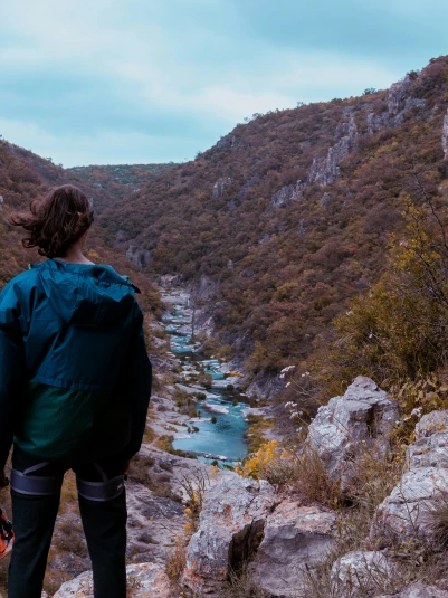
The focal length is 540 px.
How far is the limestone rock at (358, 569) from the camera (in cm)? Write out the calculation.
Endpoints: (331, 569), (393, 569)
Actual span ~ 25.8 cm
Span in the image = 393 - 331 = 62 px
Distance = focal length * actual span / span in the image = 540 * 25.8 / 62 = 224.7 cm
